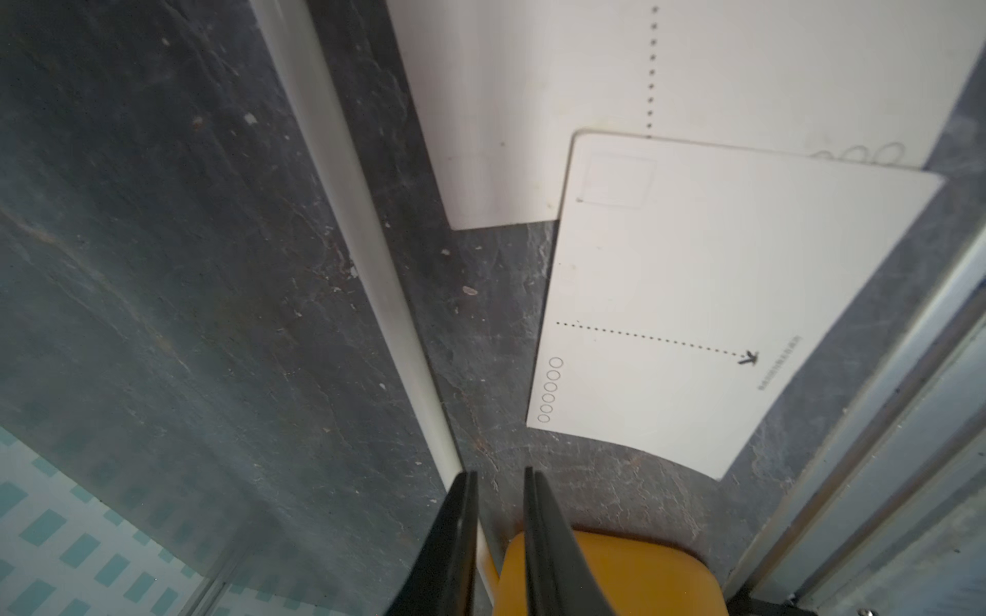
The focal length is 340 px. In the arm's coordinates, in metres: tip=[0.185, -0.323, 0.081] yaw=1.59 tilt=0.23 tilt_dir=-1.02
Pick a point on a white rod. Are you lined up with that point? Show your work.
White rod: pixel (347, 185)
Where the gripper would land: (528, 331)
Error right in the image ≈ -0.072 m
Error up in the image ≈ 0.056 m
Image right, in the arm's axes = (cos(yaw), sin(yaw)) = (cos(1.59), sin(1.59)) = (-0.019, 1.000)
Image up, in the arm's axes = (-sin(yaw), cos(yaw)) = (-1.000, -0.019)
Move = error right · image right + error up · image up = -0.072 · (-0.019, 1.000) + 0.056 · (-1.000, -0.019) = (-0.055, -0.073) m
New position = tip + move = (0.185, -0.323) + (-0.055, -0.073) = (0.130, -0.396) m
Length of the move = √((-0.055)² + (-0.073)²) = 0.091 m
Lined up (within 0.02 m)? 0.091 ≥ 0.02, so no
